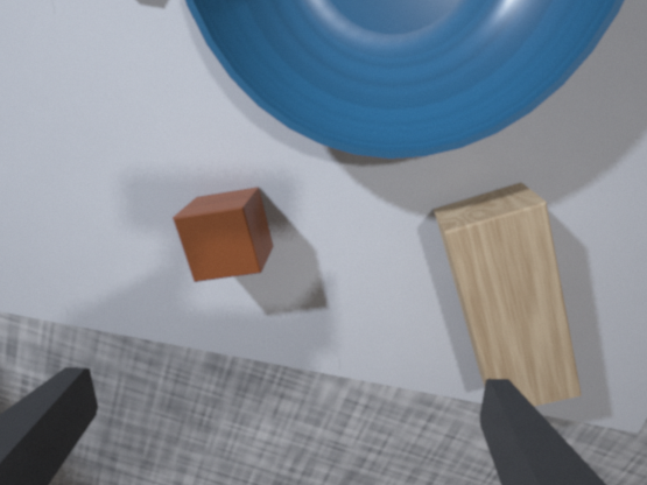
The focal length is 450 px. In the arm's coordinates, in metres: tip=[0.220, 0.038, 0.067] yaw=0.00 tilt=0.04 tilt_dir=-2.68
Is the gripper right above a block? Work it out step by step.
Block: at (225, 234)
Going straight down, the gripper lands at: (333, 185)
Gap right in the image ≈ -0.048 m
Gap up in the image ≈ -0.017 m
Image right, in the arm's axes = (cos(yaw), sin(yaw)) = (cos(0.00), sin(0.00)) = (1.000, 0.000)
Image up, in the arm's axes = (-sin(yaw), cos(yaw)) = (0.000, 1.000)
Move = gap right × image right + gap up × image up = -0.048 × (1.000, 0.000) + (-0.017) × (0.000, 1.000) = (-0.048, -0.017) m
Goal = tip + move = (0.220, 0.038) + (-0.048, -0.017) = (0.172, 0.021) m
Distance to move = √((-0.048)² + (-0.017)²) = 0.051 m
Lined up (within 0.02 m)? 0.051 ≥ 0.02, so no
